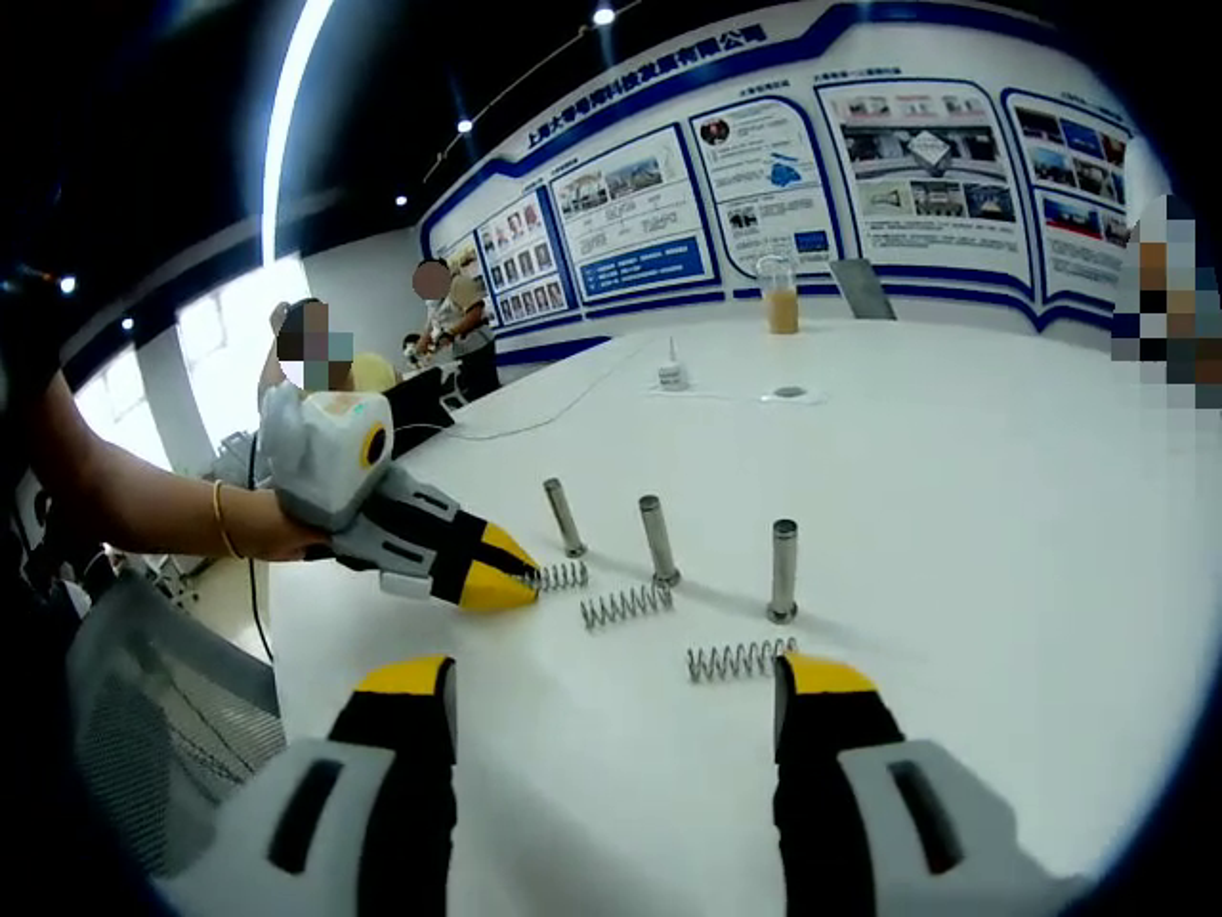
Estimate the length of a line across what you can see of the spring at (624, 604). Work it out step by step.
Real size ≈ 5.2 cm
Opposite edges: (583, 616), (670, 593)
Apparent size = sqrt((670 - 583)^2 + (616 - 593)^2) = 90 px
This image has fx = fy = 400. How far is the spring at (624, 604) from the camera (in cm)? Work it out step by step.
Depth = focal length * real size / apparent size = 400 * 5.2 / 90 = 23.1 cm
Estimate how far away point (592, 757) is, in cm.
14.3
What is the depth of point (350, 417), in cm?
17.7
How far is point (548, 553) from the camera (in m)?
0.292
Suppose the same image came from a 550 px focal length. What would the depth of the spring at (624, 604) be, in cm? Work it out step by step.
Depth = focal length * real size / apparent size = 550 * 5.2 / 90 = 31.8 cm
